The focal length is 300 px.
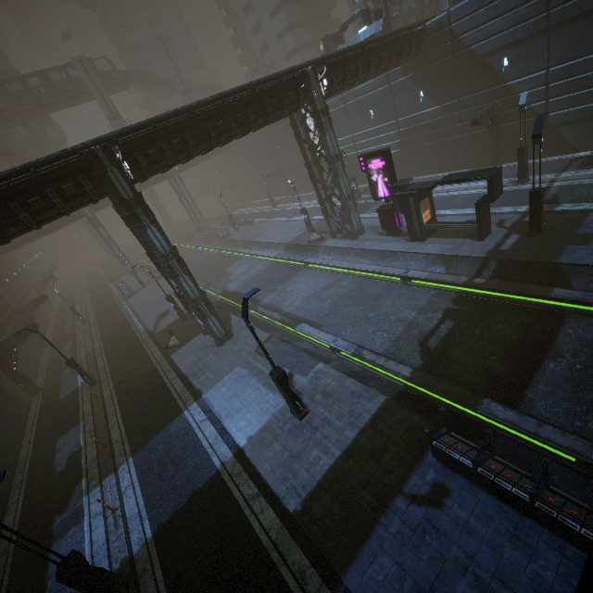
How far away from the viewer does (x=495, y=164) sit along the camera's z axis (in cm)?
2517

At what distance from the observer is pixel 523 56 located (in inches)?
822

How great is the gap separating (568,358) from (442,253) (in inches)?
333

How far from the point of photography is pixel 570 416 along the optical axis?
30.6ft

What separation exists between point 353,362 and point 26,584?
14795mm

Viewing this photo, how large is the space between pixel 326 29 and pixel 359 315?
192ft

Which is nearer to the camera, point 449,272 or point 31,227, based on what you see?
point 31,227

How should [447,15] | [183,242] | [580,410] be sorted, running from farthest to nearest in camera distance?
[183,242]
[447,15]
[580,410]

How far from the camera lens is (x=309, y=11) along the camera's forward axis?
161 feet

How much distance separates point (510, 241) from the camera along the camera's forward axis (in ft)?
52.8

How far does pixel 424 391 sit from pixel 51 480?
1815cm

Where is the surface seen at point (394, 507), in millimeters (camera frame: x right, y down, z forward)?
(2704, 5832, 8203)

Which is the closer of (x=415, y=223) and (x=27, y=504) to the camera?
(x=27, y=504)

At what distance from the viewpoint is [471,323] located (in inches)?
547

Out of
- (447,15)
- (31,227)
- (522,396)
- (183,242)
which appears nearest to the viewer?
(522,396)

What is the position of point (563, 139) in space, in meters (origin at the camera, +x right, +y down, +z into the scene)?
(19.74, -11.60, 21.89)

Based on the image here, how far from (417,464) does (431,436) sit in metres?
1.19

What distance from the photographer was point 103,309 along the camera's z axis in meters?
36.6

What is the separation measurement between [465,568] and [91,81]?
2650 inches

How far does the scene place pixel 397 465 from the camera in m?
9.05

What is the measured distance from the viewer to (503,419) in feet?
30.5

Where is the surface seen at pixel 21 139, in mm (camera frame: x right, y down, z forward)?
(-47255, -27014, 51000)

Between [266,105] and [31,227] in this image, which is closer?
[31,227]
